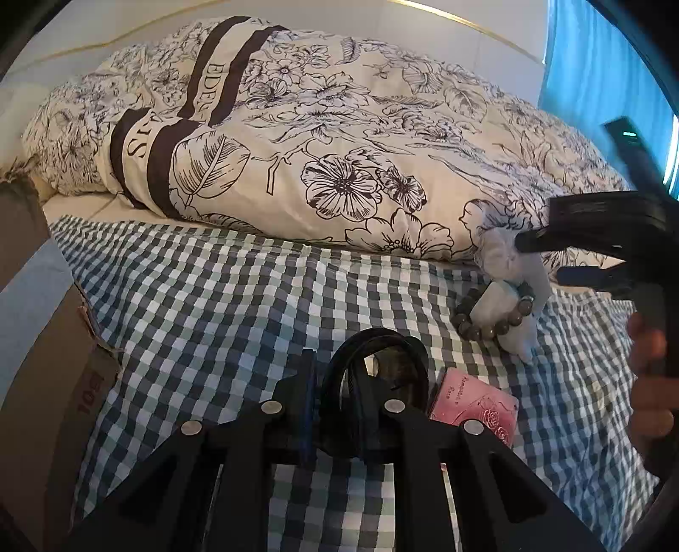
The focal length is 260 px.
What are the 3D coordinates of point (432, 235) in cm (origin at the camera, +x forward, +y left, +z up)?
(22.4, -9.4, 5.0)

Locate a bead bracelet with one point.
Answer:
(475, 327)

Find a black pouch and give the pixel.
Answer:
(378,361)

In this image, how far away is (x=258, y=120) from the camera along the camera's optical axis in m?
0.314

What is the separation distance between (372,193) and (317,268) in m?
0.084

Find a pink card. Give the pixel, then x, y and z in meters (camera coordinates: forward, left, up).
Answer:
[480, 404], at (0.140, -0.099, -0.075)

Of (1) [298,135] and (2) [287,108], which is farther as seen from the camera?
(2) [287,108]

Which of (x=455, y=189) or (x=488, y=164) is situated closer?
(x=455, y=189)

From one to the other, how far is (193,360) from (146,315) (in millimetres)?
60

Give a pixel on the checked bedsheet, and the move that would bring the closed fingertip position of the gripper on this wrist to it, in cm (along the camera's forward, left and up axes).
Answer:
(204, 306), offset (5.2, 9.6, 2.3)

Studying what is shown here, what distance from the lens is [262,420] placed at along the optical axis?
0.226ft

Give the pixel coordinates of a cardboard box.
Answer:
[43,404]

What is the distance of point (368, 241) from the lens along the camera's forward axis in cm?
23.2

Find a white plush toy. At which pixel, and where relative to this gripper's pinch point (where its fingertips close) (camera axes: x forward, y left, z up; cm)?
(518, 314), offset (2.3, -13.7, 1.7)

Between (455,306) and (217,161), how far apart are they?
257 millimetres

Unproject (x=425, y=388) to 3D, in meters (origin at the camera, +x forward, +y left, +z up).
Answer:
(0.129, -0.051, -0.053)

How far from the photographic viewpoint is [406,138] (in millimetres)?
281

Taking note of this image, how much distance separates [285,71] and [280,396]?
523mm

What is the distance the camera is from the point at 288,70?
0.355m

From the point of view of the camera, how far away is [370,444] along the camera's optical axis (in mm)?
64

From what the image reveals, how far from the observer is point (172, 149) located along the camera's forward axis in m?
0.208

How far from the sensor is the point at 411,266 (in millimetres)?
232

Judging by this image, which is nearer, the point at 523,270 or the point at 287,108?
the point at 523,270
